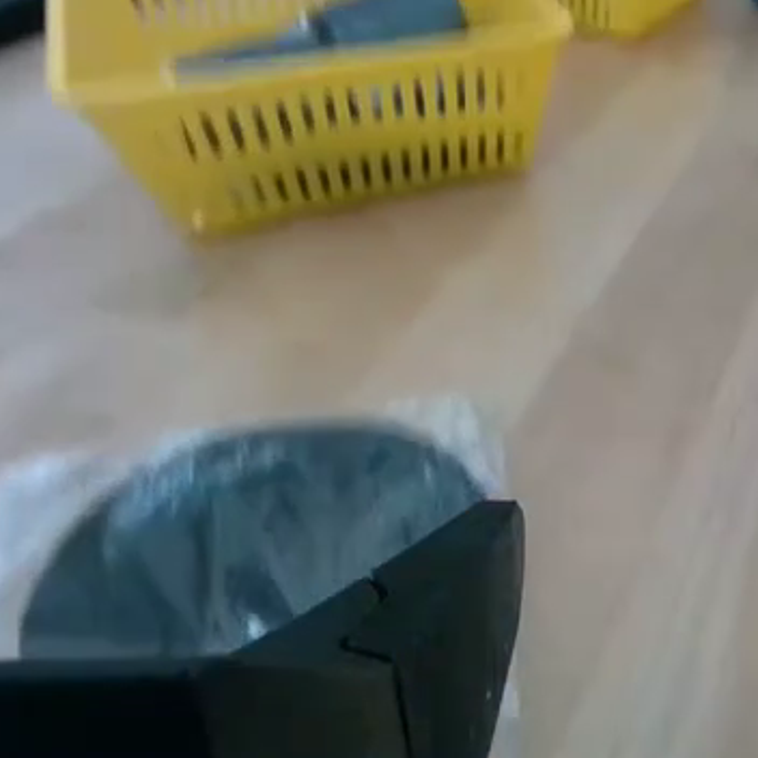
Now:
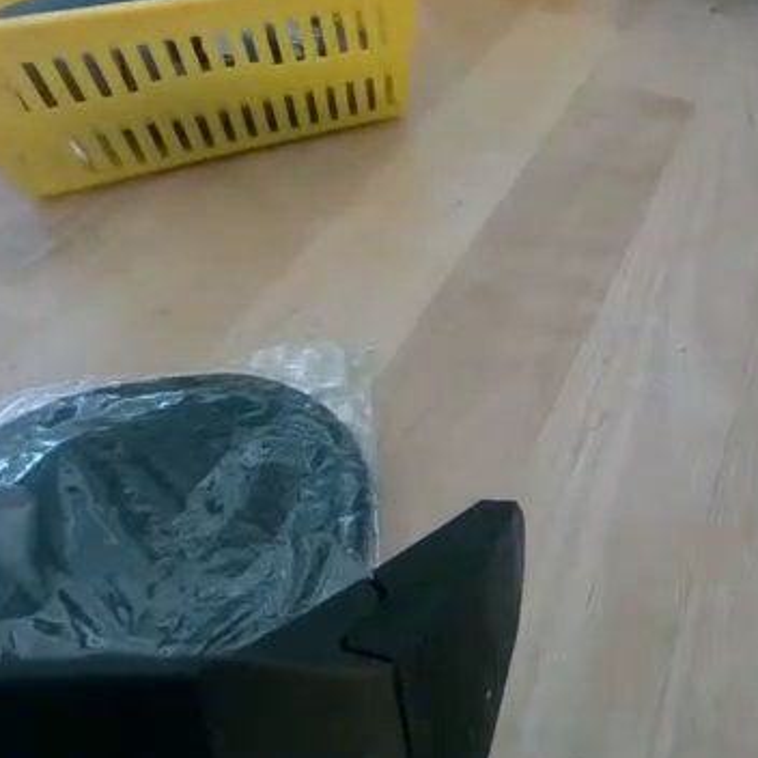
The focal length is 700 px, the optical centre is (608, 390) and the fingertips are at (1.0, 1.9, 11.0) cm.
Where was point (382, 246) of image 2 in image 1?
[508, 298]
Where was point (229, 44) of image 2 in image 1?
[380, 100]
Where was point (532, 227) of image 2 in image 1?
[654, 287]
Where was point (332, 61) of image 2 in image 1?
[469, 116]
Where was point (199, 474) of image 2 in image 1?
[343, 522]
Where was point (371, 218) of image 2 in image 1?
[497, 269]
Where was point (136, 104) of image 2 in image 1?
[290, 154]
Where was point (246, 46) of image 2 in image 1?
[395, 102]
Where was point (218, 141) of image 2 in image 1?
[356, 187]
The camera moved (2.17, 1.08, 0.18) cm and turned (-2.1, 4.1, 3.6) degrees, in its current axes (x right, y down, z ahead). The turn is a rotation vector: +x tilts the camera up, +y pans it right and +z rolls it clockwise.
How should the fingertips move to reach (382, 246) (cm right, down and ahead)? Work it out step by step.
Match in image 1: (508, 298)
Lens distortion: small
Corrected for the turn = (508, 298) rotated by (2.1, -4.1, -3.6) degrees = (449, 279)
Disparity in x = 449 - 382 = 67 px
Pixels from centre = 449 - 608 = -159 px
Depth = (focal length * move right - pixels from centre * move ahead) / disparity = (700 * 2.17 - (-159) * 0.18) / 67 = (1519 - (-28.62)) / 67 = 1547.62 / 67 = 23.1 cm
Right of the camera = (x - centre x) * depth / focal length = (382 - 608) * 23.1 / 700 = -7.5 cm
Down from the camera = (y - centre y) * depth / focal length = (246 - 390) * 23.1 / 700 = -4.8 cm
From the fingertips = (right, down, depth) - fingertips = (-7.5, -4.8, 23.1) - (1.0, 1.9, 11.0) = (-8.5, -6.7, 12.1) cm
If I closed now, would that point be between the fingertips? no
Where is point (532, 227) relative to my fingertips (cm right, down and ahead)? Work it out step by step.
Match in image 1: (654, 287)
Lens distortion: small
Corrected for the turn = (654, 287) rotated by (2.1, -4.1, -3.6) degrees = (597, 260)
Disparity in x = 597 - 532 = 65 px
Pixels from centre = 597 - 608 = -11 px
Depth = (focal length * move right - pixels from centre * move ahead) / disparity = (700 * 2.17 - (-11) * 0.18) / 65 = (1519 - (-1.98)) / 65 = 1520.98 / 65 = 23.4 cm
Right of the camera = (x - centre x) * depth / focal length = (532 - 608) * 23.4 / 700 = -2.5 cm
Down from the camera = (y - centre y) * depth / focal length = (227 - 390) * 23.4 / 700 = -5.4 cm
From the fingertips = (right, down, depth) - fingertips = (-2.5, -5.4, 23.4) - (1.0, 1.9, 11.0) = (-3.5, -7.3, 12.4) cm
If I closed now, would that point be between the fingertips? no
